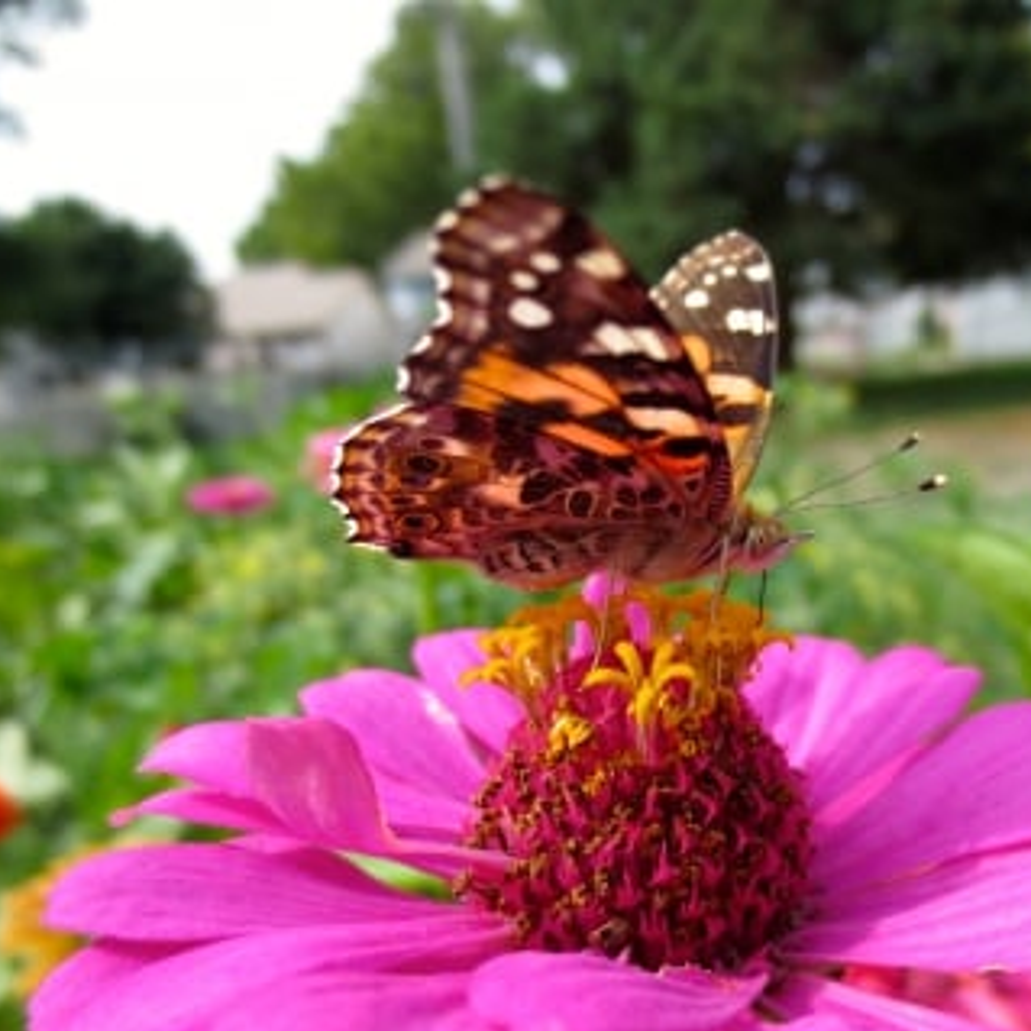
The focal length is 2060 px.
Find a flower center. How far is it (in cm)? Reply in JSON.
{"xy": [641, 790], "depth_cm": 15.9}
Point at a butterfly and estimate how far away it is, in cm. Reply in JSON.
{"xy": [573, 405], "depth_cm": 16.7}
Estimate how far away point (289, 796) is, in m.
0.147
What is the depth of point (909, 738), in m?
0.169
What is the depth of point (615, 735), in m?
0.162
